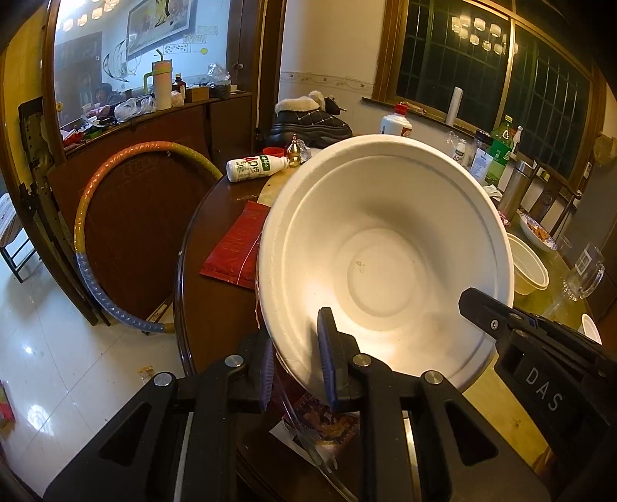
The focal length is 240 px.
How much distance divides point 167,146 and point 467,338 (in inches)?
46.21

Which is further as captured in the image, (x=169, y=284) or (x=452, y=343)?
(x=169, y=284)

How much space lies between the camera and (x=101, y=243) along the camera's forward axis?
0.740 metres

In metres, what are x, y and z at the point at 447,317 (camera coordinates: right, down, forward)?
(0.104, 0.044, 0.136)

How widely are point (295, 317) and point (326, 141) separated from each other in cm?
66.3

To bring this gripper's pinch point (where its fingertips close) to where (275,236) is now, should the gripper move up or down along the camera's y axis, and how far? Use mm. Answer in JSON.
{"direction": "up", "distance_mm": 42}

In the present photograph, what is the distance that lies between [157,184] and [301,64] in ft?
4.813

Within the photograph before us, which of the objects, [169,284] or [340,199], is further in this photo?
[169,284]

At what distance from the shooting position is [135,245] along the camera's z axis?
91.3 centimetres

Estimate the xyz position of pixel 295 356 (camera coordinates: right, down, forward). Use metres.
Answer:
(-0.001, 0.043, 0.093)

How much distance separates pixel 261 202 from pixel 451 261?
36.8 cm

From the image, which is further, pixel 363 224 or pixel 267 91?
pixel 267 91

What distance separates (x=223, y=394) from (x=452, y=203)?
0.528ft

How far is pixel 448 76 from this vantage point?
1104 mm

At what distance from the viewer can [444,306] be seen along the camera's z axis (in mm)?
141

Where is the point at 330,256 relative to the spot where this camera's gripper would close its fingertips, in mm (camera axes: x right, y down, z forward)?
(21, -32, 15)

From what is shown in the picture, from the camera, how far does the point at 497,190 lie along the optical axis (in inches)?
23.73

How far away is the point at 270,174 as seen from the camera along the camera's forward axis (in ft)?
1.698

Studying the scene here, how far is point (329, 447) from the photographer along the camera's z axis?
5.64 inches

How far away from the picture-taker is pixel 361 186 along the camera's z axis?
0.138 m

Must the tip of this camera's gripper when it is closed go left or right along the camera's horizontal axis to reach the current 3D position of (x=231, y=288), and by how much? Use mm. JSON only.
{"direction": "left", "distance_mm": 83}

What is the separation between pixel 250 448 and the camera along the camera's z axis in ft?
0.505

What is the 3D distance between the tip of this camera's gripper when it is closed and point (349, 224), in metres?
0.066

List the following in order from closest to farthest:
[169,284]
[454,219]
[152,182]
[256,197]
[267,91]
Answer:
[454,219] → [256,197] → [152,182] → [169,284] → [267,91]

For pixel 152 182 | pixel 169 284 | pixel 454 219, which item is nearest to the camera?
pixel 454 219

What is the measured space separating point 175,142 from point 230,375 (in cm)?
123.2

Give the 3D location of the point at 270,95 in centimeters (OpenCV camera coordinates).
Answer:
(-19.3, -116.6, 148.1)
